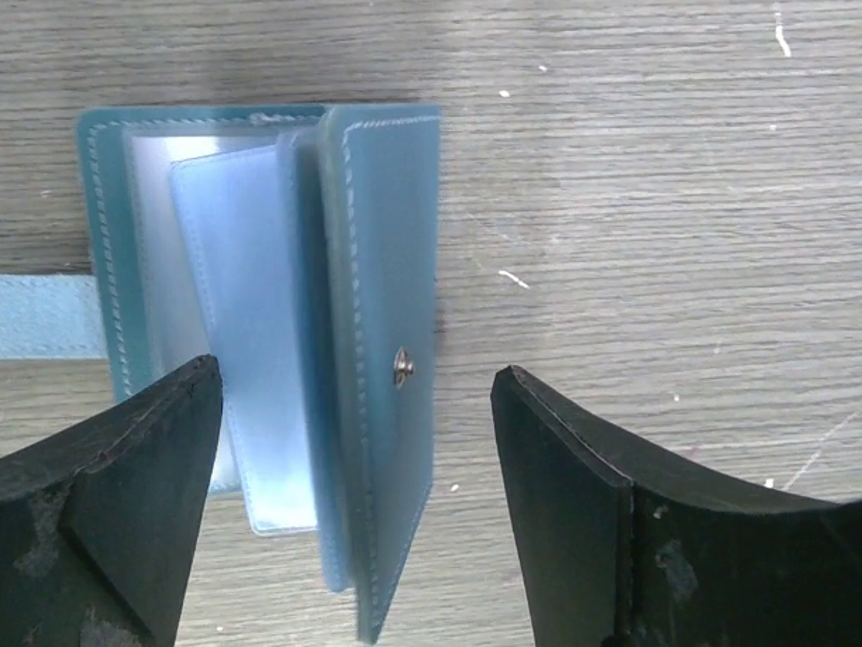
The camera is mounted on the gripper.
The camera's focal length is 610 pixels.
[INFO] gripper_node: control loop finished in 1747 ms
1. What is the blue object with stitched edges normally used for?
Holding cards and money
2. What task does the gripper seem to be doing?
It seems to be opening or closing a blue wallet on a table.
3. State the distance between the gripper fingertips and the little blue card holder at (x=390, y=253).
3.5 cm
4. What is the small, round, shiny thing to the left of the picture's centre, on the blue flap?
A metal snap button
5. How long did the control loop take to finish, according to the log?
The control loop took 1747 ms to finish.
